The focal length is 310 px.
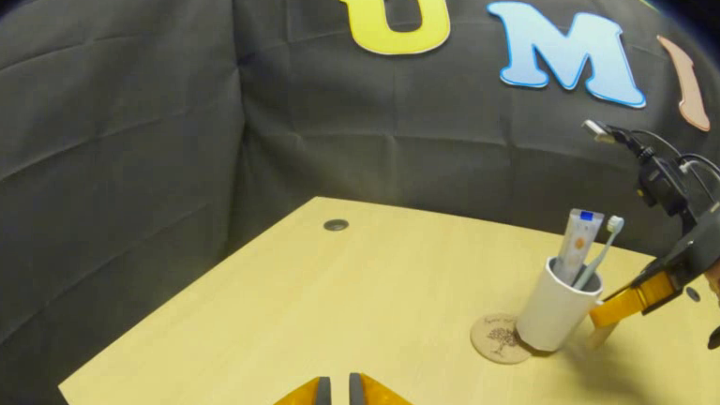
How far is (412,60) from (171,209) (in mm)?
856

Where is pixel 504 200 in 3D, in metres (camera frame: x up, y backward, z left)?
(0.021, -0.728, -0.384)

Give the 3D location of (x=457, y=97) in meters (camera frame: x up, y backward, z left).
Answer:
(0.320, -0.710, -0.254)

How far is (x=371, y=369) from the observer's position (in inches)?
11.46

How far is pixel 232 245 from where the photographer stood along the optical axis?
3.531 feet

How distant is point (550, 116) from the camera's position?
2.027ft

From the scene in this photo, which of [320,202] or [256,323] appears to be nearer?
[256,323]

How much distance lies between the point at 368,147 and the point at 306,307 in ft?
1.876

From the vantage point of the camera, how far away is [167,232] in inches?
30.61

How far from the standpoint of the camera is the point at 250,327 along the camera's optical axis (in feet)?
1.170

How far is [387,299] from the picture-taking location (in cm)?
42.4

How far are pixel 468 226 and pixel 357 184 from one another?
35.8 cm

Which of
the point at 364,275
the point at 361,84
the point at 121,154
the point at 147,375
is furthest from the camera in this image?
the point at 361,84

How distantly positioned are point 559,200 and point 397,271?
0.515 m

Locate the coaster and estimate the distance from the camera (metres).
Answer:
(497, 339), 0.317 metres

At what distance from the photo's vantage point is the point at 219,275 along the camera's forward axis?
1.594 feet

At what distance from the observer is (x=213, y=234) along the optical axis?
3.180ft

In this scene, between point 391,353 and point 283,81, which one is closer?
point 391,353
